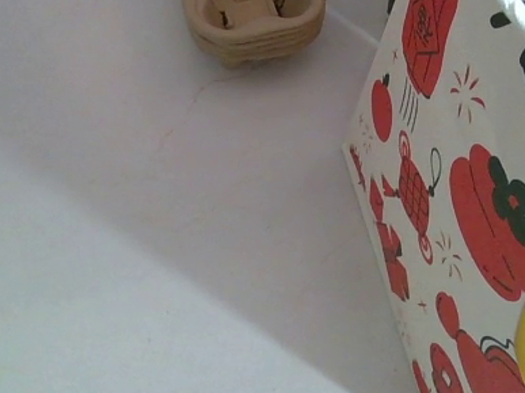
Along the tool axis, the bag at (512, 168) sits beyond the tool tip by 8.1 centimeters.
